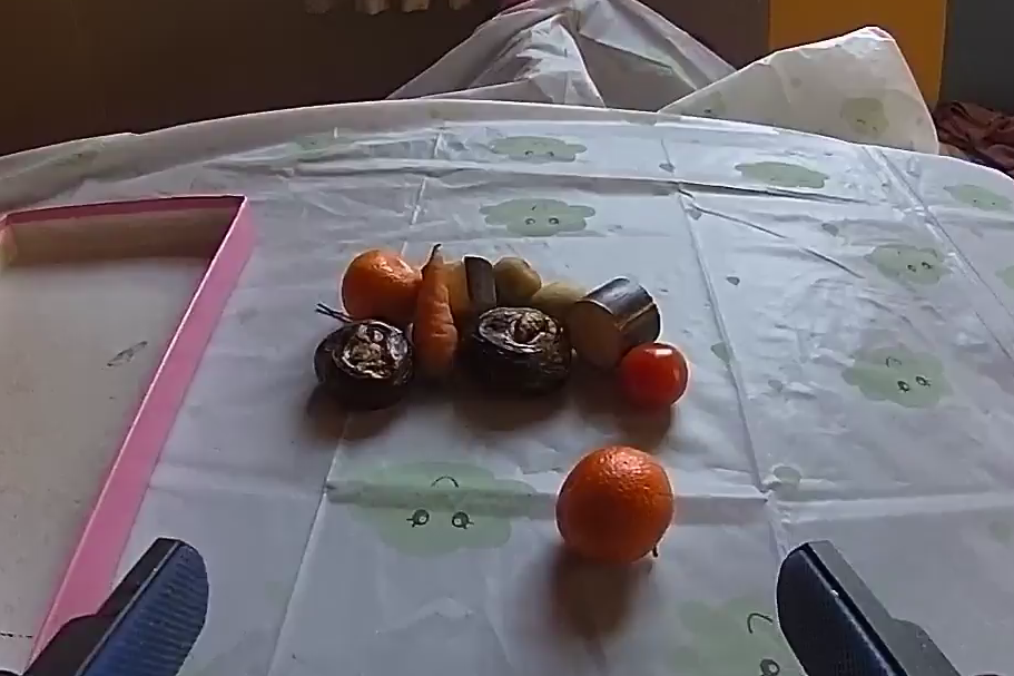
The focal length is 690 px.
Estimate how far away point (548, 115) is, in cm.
53.2
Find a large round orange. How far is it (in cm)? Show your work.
Pixel: (617, 502)
Opposite edges: (597, 560), (634, 449)
Apparent size = sqrt((634 - 597)^2 + (560 - 449)^2) = 117 px
True size ≈ 3.8 cm
Distance = focal length * true size / apparent size = 690 * 3.8 / 117 = 22.4 cm
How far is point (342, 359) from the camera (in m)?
0.278
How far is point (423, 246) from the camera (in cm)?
38.4
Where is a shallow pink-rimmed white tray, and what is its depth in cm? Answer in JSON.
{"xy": [23, 402], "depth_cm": 27.5}
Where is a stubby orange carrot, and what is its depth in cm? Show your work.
Pixel: (437, 336)
Opposite edges: (424, 267), (441, 377)
Apparent size = sqrt((441 - 424)^2 + (377 - 267)^2) = 111 px
True size ≈ 4.9 cm
Distance = focal length * true size / apparent size = 690 * 4.9 / 111 = 30.5 cm
